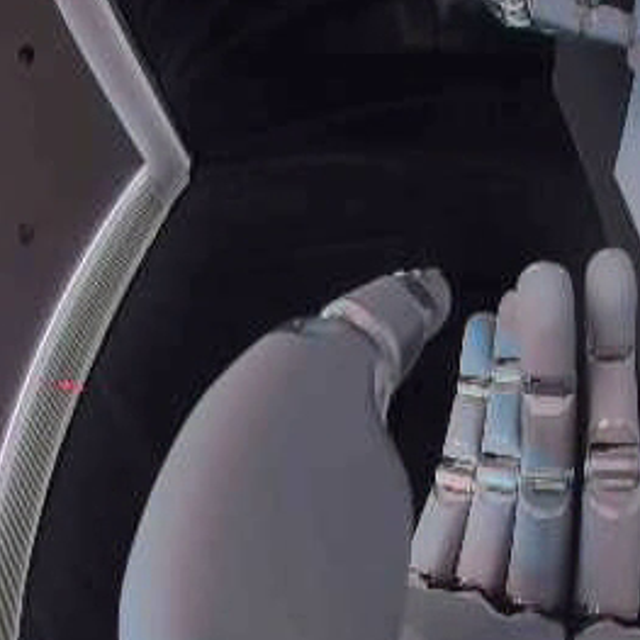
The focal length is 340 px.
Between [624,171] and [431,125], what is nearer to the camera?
[624,171]

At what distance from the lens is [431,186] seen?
0.913m

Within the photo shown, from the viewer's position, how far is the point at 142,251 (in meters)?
1.608

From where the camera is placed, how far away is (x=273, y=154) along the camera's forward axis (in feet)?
4.754

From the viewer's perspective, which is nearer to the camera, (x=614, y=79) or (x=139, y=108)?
(x=614, y=79)

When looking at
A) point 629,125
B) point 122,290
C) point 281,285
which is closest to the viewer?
point 629,125

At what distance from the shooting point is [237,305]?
1066mm

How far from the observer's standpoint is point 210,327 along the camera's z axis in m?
1.081

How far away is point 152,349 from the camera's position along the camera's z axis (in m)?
1.204

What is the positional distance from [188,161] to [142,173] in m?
0.279

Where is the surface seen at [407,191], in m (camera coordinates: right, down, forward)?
(0.248, -0.314, 0.949)

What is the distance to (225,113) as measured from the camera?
1.565 metres

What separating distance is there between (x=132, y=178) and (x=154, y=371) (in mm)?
1014

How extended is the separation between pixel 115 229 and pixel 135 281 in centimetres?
25.2

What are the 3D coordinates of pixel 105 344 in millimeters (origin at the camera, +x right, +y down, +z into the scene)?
(-1018, 52, 1426)

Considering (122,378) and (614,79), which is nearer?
(614,79)

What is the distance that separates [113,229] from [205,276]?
2.433 ft

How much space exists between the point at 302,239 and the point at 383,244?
0.285 metres

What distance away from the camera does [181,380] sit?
3.397 feet

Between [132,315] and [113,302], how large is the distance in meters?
0.178

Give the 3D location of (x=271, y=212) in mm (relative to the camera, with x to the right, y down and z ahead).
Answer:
(-185, -318, 1227)

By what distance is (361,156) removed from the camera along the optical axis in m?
1.131

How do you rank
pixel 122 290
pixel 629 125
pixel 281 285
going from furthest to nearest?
pixel 122 290 > pixel 281 285 > pixel 629 125
